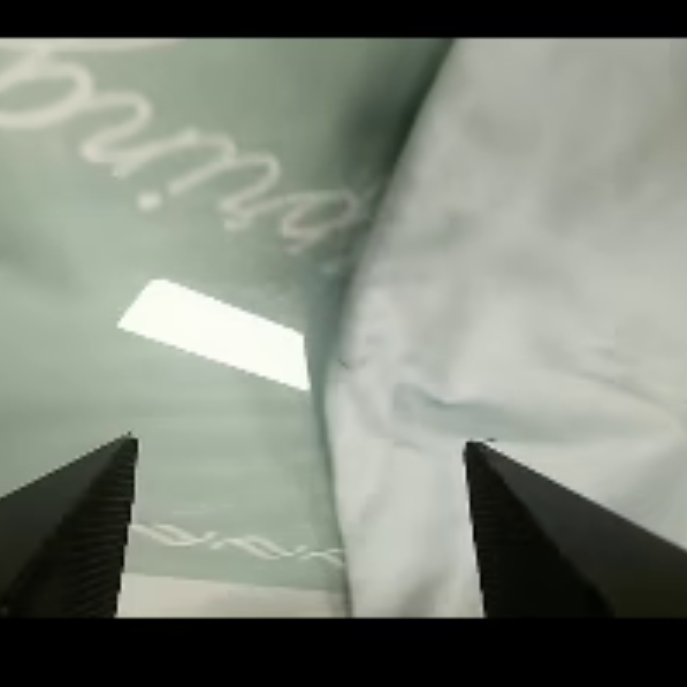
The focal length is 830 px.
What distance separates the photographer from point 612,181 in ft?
0.691

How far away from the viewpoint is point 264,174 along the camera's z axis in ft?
0.575

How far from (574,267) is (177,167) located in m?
0.116

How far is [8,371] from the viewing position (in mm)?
188

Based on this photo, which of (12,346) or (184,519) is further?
(184,519)

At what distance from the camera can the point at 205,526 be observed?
0.832 feet

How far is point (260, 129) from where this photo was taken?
0.168m

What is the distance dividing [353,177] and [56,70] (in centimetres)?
6.6

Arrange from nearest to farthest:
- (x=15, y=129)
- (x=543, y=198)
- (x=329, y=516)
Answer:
(x=15, y=129)
(x=543, y=198)
(x=329, y=516)

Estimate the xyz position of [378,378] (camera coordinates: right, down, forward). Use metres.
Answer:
(0.010, 0.010, 0.233)

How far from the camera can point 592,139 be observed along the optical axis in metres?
0.199

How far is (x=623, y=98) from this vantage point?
0.193m

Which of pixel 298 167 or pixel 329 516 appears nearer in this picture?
pixel 298 167

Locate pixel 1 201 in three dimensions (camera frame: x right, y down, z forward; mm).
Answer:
(-67, -28, 159)

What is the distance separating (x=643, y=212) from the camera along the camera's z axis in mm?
223

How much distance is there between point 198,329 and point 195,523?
0.257ft

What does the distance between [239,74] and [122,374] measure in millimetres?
80

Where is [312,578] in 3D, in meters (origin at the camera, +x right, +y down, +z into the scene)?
(-0.011, 0.084, 0.296)

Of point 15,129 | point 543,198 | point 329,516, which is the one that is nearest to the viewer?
point 15,129

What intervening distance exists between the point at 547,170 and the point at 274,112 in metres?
0.072

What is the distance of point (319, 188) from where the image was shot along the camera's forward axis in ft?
0.598

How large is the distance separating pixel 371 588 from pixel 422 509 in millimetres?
48
